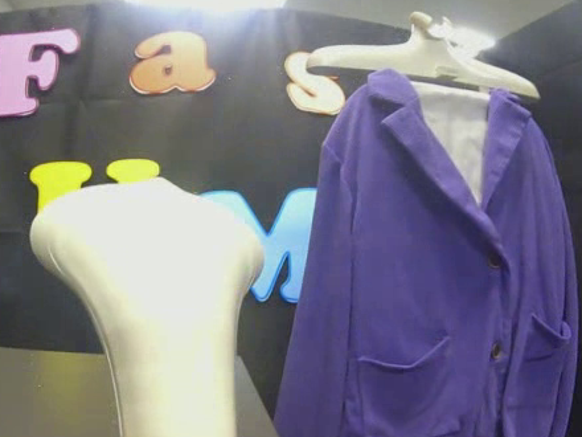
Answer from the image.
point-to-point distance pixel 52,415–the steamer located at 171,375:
12.2 inches
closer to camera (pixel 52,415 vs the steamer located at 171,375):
the steamer located at 171,375
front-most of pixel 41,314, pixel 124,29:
pixel 41,314
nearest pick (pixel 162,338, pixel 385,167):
pixel 162,338
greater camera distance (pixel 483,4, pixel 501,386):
pixel 483,4
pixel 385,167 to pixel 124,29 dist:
37.4 inches
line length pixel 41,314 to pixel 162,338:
35.3 inches
